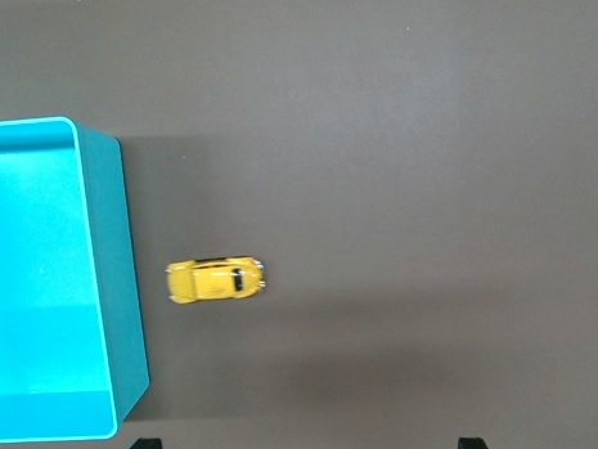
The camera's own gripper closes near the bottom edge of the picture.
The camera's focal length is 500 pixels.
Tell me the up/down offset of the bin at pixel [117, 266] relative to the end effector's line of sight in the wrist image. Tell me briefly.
2.0 centimetres up in the wrist view.
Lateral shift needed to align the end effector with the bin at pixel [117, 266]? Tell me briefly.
Should be 23.2 centimetres left.
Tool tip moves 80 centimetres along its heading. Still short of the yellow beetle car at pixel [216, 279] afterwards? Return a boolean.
False
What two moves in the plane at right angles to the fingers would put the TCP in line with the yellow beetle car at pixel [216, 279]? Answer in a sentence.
Shift 12.9 centimetres left and 0.5 centimetres up.
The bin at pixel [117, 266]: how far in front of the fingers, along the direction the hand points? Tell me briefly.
37.0 centimetres ahead.
